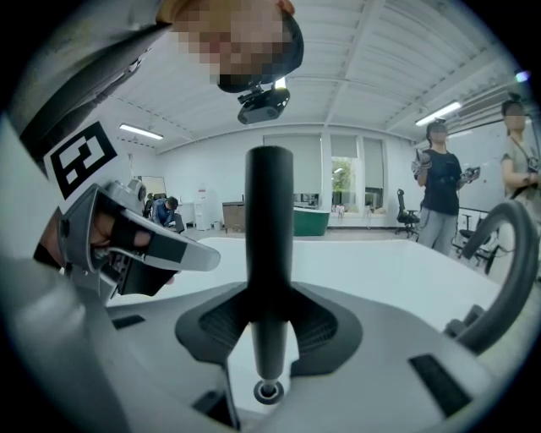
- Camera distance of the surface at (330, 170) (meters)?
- about 2.872 m
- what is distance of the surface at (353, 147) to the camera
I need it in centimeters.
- about 269.7 cm
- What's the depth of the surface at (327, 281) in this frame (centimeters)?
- about 64.3 cm
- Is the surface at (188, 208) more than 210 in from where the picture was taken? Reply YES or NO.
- NO
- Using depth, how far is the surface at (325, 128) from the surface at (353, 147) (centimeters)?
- about 87.4 cm
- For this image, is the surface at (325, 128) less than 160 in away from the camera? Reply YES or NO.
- YES
